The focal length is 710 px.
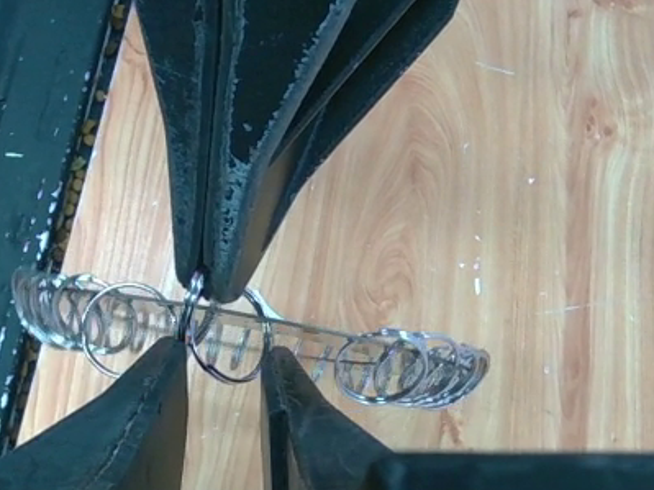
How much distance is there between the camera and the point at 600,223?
0.399 metres

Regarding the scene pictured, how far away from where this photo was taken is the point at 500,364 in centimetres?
36.3

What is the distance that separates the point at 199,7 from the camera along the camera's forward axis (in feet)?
0.333

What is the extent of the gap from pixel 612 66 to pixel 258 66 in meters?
0.384

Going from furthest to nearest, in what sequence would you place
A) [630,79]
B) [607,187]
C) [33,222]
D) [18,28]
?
[630,79]
[607,187]
[18,28]
[33,222]

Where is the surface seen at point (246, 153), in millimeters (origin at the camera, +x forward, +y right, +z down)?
(114, -13, -15)

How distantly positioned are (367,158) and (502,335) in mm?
116

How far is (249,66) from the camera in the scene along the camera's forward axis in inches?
4.03

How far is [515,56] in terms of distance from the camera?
426mm

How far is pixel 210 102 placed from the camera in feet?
0.369

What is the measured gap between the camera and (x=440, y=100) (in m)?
0.408

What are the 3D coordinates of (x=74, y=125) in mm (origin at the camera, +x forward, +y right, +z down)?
(366, -135, -64)

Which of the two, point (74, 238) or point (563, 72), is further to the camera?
point (563, 72)

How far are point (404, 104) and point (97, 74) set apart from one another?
0.559 ft

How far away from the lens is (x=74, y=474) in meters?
0.077

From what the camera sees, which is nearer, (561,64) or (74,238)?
(74,238)

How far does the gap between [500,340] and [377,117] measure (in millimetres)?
137

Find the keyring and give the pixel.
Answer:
(389, 364)
